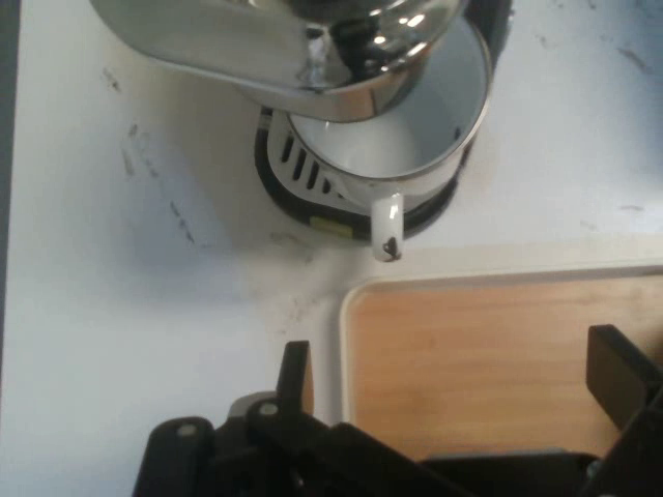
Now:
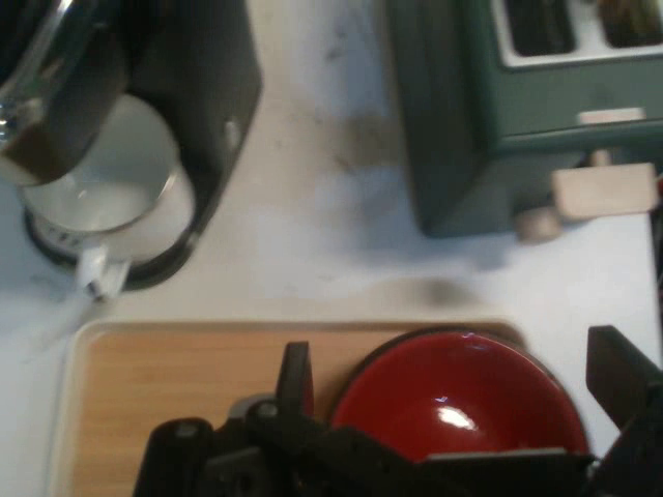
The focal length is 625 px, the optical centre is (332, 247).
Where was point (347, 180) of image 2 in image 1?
[640, 79]
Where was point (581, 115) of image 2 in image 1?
out of view
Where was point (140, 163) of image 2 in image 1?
[434, 79]
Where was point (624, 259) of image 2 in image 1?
out of view
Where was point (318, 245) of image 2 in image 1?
[613, 167]
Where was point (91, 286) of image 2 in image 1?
[392, 243]
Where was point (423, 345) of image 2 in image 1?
out of view
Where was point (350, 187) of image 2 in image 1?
[646, 88]
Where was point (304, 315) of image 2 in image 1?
[606, 257]
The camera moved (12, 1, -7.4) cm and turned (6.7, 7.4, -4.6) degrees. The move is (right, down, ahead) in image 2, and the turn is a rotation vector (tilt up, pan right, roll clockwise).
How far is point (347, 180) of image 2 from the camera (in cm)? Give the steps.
Match in image 1: (640, 79)
Lens distortion: small
With the camera's turn undone = (640, 79) rotated by (-6.7, -7.4, 4.6) degrees = (548, 182)
Disparity in x = 548 − 347 = 201 px
Pixels from centre = 548 − 332 = 216 px
Depth = (focal length × move right − pixels from centre × move ahead) ÷ disparity = (625 × 12 − 216 × (-7.4)) ÷ 201 = (7500 − (-1598.4)) ÷ 201 = 9098.4 ÷ 201 = 45.3 cm
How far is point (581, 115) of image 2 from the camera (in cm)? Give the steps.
Match in image 1: out of view, so can't triangulate
Depth ≈ 30.3 cm
